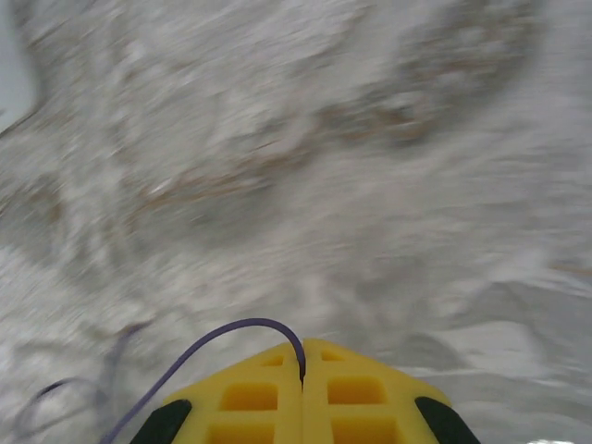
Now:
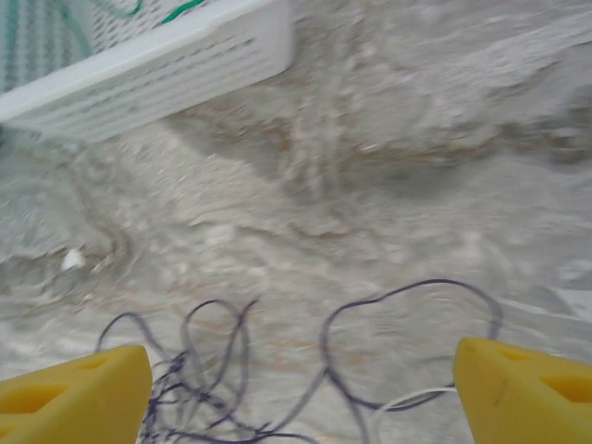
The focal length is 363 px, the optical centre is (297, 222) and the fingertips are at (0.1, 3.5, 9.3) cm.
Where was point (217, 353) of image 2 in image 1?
out of view
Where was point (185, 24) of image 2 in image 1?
out of view
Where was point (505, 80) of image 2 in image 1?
[310, 47]
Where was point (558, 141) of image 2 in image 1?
[393, 116]
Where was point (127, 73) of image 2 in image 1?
out of view
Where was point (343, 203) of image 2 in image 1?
[141, 276]
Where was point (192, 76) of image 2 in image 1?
out of view
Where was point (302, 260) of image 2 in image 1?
[105, 375]
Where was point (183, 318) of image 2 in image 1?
out of view
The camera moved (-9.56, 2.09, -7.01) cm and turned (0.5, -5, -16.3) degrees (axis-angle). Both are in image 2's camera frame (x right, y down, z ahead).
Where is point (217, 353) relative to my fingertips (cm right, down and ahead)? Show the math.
In image 1: out of view, so can't triangulate
Depth by eye ≈ 24.5 cm
Right of the camera = (x - centre x) × depth / focal length = (217 - 297) × 24.5 / 363 = -5.4 cm
Down from the camera = (y - centre y) × depth / focal length = (353 - 222) × 24.5 / 363 = 8.8 cm
From the fingertips = (right, down, depth) - fingertips = (-5.4, 8.8, 24.5) - (0.1, 3.5, 9.3) = (-5.5, 5.3, 15.2) cm
Would closing now pinch that exact spot? no
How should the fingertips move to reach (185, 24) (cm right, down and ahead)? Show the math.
In image 1: out of view, so can't triangulate
Depth by eye ≈ 18.1 cm
Right of the camera ≈ -5.7 cm
Down from the camera ≈ -10.0 cm
From the fingertips = (right, down, depth) - fingertips = (-5.7, -10.0, 18.1) - (0.1, 3.5, 9.3) = (-5.8, -13.5, 8.8) cm
Would closing now pinch that exact spot? no
